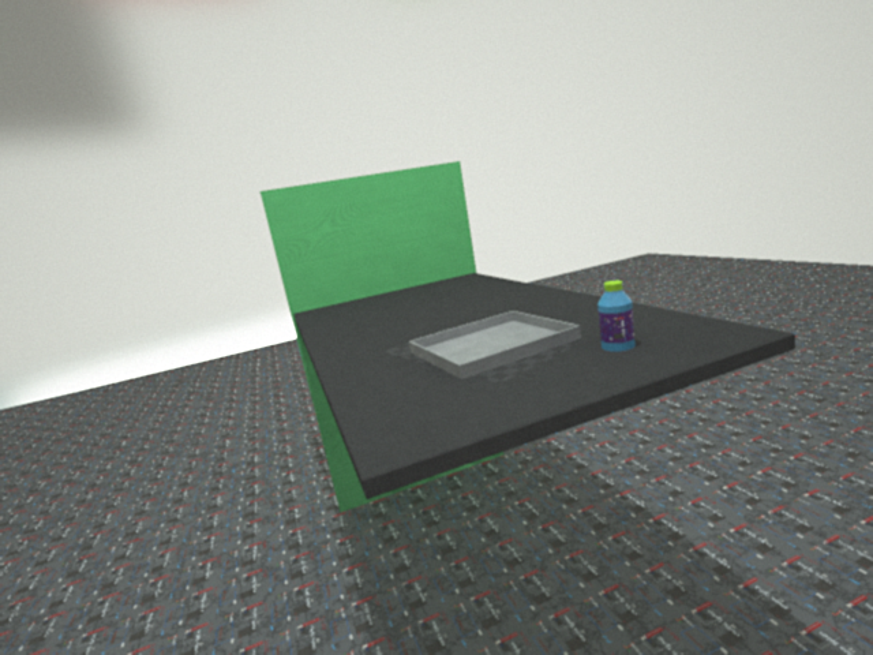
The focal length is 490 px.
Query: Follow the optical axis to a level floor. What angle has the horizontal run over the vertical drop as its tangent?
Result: 76 deg
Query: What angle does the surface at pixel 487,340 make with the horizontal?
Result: 0 deg
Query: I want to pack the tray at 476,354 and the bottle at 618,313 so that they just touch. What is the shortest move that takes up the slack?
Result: 6 cm
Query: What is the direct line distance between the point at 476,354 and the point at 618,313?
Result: 28 cm
